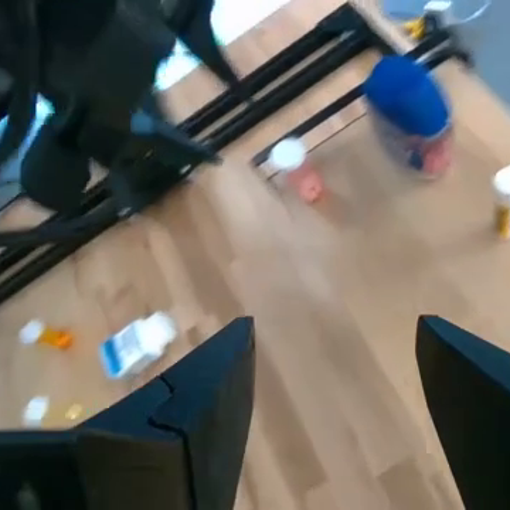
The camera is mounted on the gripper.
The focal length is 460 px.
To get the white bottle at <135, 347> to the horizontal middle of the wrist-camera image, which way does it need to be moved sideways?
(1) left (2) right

2

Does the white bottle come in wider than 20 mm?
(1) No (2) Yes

2

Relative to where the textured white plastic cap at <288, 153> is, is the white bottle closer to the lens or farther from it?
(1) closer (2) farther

2

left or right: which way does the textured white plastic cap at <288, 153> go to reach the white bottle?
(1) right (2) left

2

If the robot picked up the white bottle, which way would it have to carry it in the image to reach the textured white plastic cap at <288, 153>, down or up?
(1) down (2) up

2

